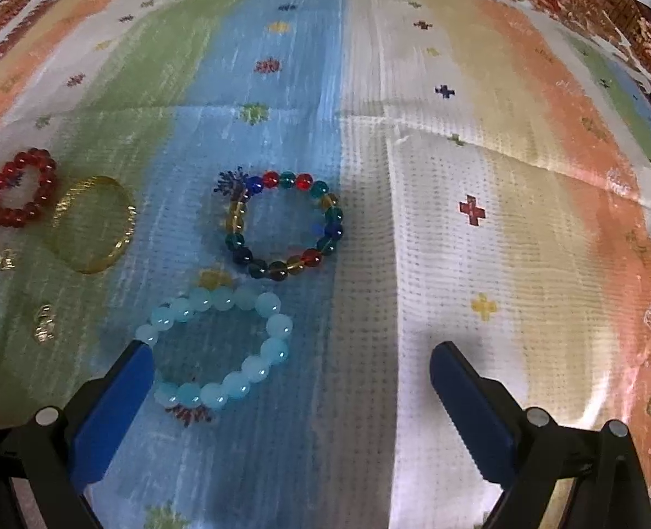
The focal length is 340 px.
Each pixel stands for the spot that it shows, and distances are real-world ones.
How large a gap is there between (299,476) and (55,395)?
130mm

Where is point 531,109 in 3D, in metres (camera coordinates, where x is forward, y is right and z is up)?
(0.246, 0.194, 0.138)

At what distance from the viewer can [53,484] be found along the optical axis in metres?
0.038

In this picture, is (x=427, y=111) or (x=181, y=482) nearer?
(x=181, y=482)

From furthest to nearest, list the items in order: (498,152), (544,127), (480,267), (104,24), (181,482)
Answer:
(104,24) > (544,127) > (498,152) > (480,267) > (181,482)

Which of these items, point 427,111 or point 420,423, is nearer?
point 420,423

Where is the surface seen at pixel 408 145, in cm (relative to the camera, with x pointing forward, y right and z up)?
(20.5, 5.5, 7.6)

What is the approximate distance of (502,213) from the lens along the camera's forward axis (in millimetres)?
192

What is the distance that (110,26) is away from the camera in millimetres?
259

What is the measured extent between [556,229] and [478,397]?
17.1 cm

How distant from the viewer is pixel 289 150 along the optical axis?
19.4 cm

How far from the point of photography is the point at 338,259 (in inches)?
6.63

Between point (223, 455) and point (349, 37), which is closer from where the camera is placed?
point (223, 455)

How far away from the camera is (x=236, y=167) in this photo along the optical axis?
187 mm

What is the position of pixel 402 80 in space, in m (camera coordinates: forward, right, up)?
(0.234, 0.064, 0.144)

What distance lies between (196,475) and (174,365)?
52mm

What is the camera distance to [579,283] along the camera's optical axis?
0.587 feet

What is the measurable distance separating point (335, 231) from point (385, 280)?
0.116 feet

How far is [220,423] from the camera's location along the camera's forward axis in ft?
0.421

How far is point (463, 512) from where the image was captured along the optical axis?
113mm

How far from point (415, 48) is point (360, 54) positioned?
0.201ft

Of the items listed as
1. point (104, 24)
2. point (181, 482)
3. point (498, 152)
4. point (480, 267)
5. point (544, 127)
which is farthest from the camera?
point (104, 24)

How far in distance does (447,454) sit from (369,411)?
0.043 metres
